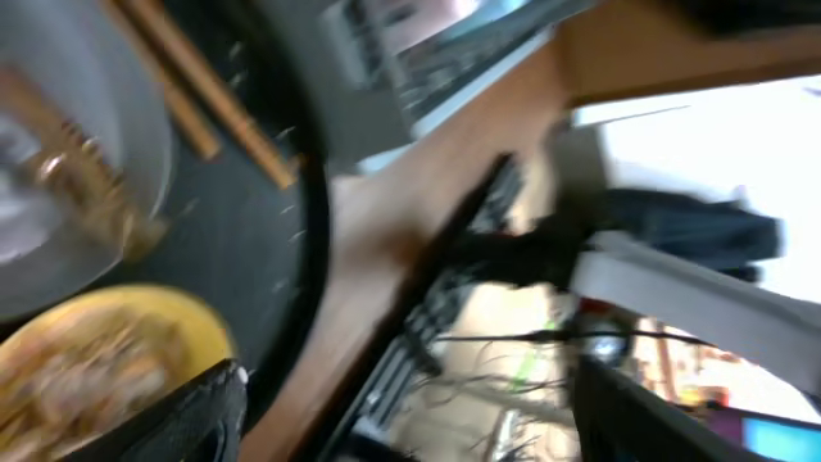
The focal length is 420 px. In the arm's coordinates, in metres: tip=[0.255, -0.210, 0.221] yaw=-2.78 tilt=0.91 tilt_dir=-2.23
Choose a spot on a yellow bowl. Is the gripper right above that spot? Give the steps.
Yellow bowl: pixel (169, 303)
Going straight down, the gripper lands at: (125, 276)
Error right in the image ≈ 0.016 m
Error up in the image ≈ -0.016 m
Image right, in the arm's axes = (cos(yaw), sin(yaw)) = (cos(-2.78), sin(-2.78)) = (-0.935, -0.354)
Image up, in the arm's axes = (-sin(yaw), cos(yaw)) = (0.354, -0.935)
Move = error right × image right + error up × image up = 0.016 × (-0.935, -0.354) + (-0.016) × (0.354, -0.935) = (-0.021, 0.009) m
New position = tip + move = (0.255, -0.210) + (-0.021, 0.009) = (0.234, -0.201) m
Distance to move = √((-0.021)² + 0.009²) = 0.023 m
Lined up (within 0.02 m)? 0.023 ≥ 0.02, so no
